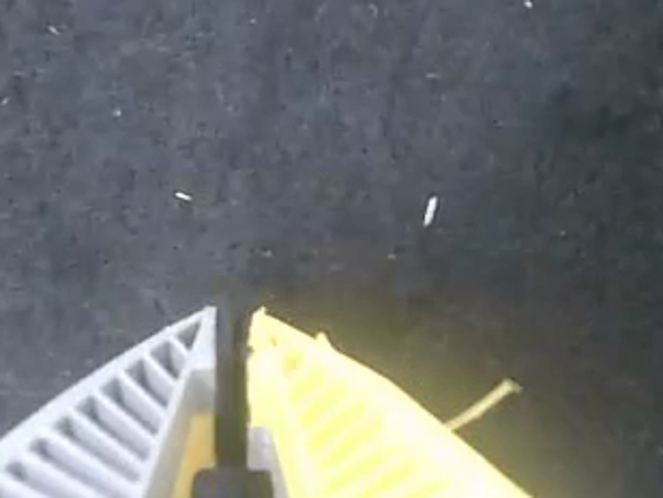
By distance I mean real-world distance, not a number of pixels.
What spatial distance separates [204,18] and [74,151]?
0.027 m

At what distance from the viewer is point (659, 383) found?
5.30 inches

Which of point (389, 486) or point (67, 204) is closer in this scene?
point (389, 486)

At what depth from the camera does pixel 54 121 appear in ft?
0.452

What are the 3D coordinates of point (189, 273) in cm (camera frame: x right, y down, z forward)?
(-2.0, 0.3, 13.7)

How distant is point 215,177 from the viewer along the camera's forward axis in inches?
5.39

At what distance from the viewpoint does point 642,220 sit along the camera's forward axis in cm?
13.5

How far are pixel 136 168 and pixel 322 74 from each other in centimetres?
3.0

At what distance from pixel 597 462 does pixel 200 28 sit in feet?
0.265

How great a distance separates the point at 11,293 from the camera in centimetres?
13.8

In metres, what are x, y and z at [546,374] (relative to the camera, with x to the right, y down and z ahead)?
(0.029, 0.017, 0.135)

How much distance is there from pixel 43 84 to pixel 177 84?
0.019m

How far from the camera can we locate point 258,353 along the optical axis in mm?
121

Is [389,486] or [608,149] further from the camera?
[608,149]

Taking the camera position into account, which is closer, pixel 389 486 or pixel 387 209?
pixel 389 486

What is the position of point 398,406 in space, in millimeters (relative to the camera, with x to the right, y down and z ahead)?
(7, 17, 106)

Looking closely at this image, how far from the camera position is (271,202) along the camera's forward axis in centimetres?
13.7

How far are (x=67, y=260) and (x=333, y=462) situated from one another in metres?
0.056

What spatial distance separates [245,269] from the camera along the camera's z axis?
137 millimetres

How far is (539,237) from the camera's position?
0.443ft
